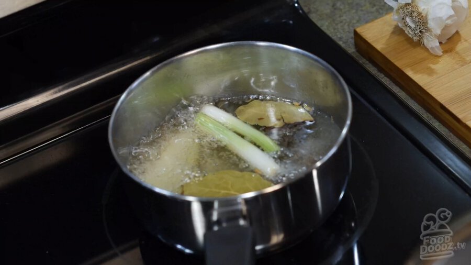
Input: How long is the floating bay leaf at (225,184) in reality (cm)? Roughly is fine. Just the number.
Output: 6
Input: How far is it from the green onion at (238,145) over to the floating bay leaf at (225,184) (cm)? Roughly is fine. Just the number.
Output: 6
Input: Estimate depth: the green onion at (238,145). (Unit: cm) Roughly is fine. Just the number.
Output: 65
